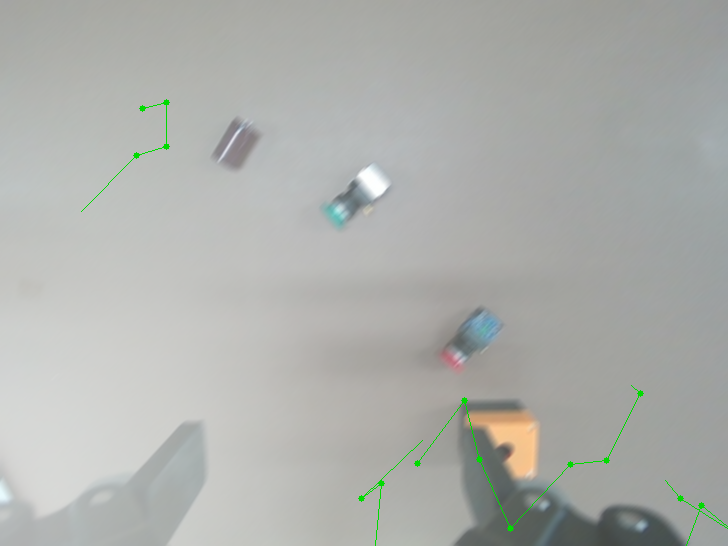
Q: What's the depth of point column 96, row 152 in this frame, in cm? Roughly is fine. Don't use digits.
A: Fifty-two centimetres
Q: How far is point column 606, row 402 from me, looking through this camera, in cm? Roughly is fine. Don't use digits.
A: Fifty-seven centimetres
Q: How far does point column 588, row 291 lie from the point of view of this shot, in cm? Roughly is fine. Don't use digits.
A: Fifty-five centimetres
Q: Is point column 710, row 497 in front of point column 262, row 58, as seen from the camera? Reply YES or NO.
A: NO
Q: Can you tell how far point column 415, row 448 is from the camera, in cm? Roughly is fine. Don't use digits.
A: Fifty-eight centimetres
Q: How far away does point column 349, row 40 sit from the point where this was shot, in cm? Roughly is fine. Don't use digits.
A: Fifty centimetres
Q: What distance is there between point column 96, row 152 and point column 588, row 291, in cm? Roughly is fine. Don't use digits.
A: Sixty-two centimetres
